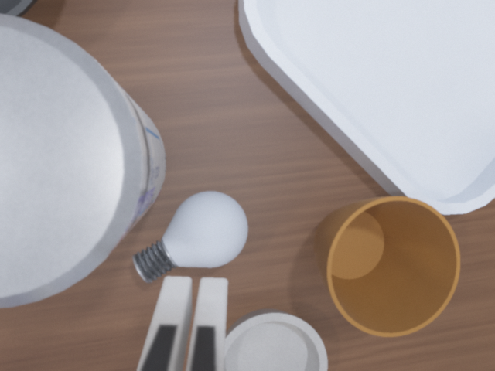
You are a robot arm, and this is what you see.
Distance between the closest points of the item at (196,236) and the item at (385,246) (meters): 0.036
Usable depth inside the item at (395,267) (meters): 0.049
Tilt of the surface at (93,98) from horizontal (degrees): 0
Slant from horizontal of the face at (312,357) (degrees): 76
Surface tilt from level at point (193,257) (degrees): 39
